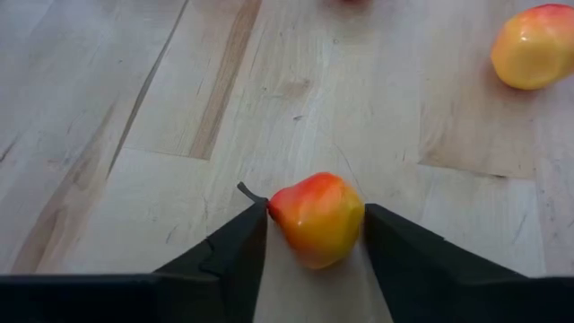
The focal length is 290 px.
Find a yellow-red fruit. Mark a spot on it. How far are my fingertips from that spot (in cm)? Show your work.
Where the fingertips would meet: pixel (316, 215), depth ≈ 11.0 cm
Yellow-red fruit: pixel (316, 207), depth ≈ 8.8 cm
Ahead = object depth - fingertip depth = 8.8 - 11.0 = -2.2 cm
Right of the fingertips ≈ -0.2 cm
Down from the fingertips ≈ -0.6 cm
Total distance = √(ahead² + right² + down²) = √((-2.2)² + (-0.2)² + (-0.6)²) = 2.3 cm
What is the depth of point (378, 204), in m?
0.113
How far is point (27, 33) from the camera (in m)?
0.168
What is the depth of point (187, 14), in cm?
16.3
